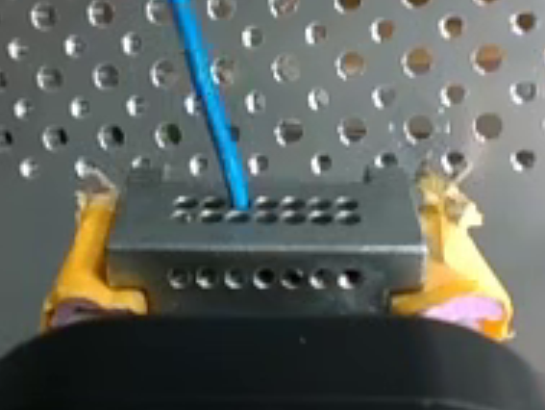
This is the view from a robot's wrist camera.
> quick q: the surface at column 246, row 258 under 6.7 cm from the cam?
No
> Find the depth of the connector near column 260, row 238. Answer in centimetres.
11.8 cm
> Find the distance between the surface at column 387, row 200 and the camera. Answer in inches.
5.0 in
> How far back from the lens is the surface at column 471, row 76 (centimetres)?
25.4 cm
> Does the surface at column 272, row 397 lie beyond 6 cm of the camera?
Yes
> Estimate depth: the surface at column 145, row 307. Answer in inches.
4.8 in
